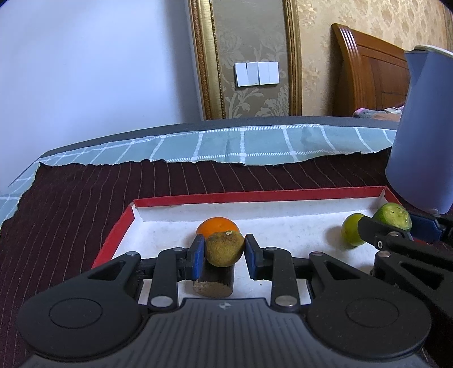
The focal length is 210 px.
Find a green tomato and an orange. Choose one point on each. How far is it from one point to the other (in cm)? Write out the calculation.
Green tomato: at (350, 233), depth ≈ 18.0 cm
Orange: at (213, 225), depth ≈ 19.4 cm
Gap in the image plane ≈ 13.5 cm
Depth gap = 19.4 − 18.0 = 1.4 cm
Distance = √(gap in the image plane² + depth gap²) = √(13.5² + 1.4²) = 13.6 cm
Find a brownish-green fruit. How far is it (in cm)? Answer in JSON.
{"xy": [224, 248], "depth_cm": 13.4}
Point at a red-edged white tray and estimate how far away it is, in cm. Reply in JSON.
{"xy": [302, 221], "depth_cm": 22.8}
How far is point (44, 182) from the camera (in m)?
0.377
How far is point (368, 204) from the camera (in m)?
0.226
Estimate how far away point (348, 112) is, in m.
0.816
